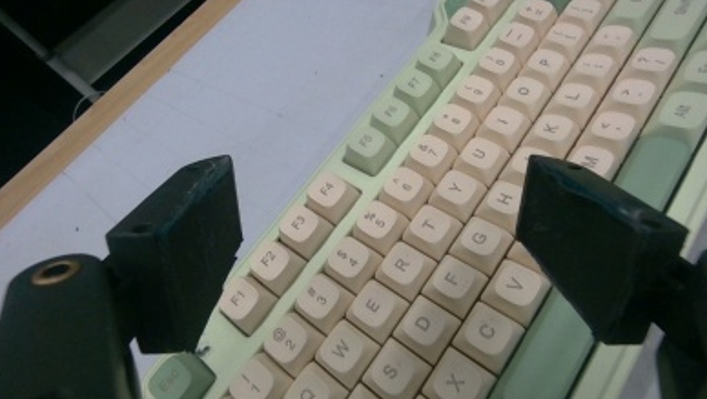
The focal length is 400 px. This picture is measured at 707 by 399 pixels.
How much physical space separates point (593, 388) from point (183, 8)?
5.715 ft

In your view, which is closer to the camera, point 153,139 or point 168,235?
point 168,235

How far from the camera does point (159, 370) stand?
0.148 metres

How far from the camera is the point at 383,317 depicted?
141 mm

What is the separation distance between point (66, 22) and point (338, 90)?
144.9 cm

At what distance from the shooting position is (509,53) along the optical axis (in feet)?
0.599

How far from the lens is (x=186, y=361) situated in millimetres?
150

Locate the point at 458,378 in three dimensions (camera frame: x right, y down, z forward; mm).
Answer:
(33, 56, 123)

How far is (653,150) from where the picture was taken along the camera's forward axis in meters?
0.143

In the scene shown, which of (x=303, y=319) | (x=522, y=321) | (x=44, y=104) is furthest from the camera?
(x=44, y=104)

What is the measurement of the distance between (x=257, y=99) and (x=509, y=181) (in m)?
0.196

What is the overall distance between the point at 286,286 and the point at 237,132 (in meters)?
0.149

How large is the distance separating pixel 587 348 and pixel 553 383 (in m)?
0.016

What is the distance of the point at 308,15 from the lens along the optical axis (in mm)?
325

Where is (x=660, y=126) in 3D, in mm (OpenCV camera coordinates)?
(116, -28, 147)

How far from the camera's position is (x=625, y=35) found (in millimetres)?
171

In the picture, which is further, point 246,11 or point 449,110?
point 246,11

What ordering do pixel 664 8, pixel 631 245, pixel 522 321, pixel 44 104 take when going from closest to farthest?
pixel 631 245 → pixel 522 321 → pixel 664 8 → pixel 44 104

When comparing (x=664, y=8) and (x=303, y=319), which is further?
(x=664, y=8)

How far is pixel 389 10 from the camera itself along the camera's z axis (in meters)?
0.293

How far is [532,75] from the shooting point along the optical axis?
17.8 centimetres

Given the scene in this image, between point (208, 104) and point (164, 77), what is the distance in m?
0.077

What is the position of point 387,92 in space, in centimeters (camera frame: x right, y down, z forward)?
(1.7, -5.4, 20.1)
